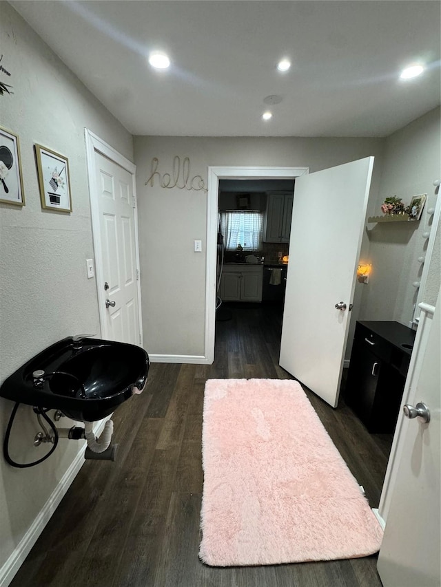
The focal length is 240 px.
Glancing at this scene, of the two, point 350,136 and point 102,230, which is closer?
point 102,230

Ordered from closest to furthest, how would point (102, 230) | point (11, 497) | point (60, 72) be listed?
point (11, 497) < point (60, 72) < point (102, 230)

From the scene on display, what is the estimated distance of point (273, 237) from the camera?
5.05 meters

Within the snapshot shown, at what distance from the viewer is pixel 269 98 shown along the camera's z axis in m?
1.60

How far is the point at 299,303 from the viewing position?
2.43 m

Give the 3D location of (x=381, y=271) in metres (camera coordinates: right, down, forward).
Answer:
(1.52, -0.21, 2.31)

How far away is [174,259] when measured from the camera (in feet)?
8.33

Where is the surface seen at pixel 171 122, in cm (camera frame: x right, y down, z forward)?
(-40, -140, 199)

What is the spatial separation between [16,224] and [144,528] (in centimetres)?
156

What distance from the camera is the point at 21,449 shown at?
109 centimetres

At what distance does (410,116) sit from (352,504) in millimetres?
2667

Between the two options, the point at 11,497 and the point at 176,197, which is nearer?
the point at 11,497

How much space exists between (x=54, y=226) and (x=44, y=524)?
4.89ft

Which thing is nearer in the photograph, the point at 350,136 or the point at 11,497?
the point at 11,497

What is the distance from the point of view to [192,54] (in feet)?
4.03

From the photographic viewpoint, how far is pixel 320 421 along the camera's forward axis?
76.1 inches

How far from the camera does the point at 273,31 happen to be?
1081mm

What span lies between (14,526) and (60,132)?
6.13 feet

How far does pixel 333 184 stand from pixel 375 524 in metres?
2.19

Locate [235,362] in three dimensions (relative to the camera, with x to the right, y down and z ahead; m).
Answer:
(0.17, 0.80, 2.84)

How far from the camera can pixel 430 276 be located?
1.09 meters

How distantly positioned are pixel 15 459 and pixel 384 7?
2.40 metres

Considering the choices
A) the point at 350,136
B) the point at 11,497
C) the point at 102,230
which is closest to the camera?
the point at 11,497
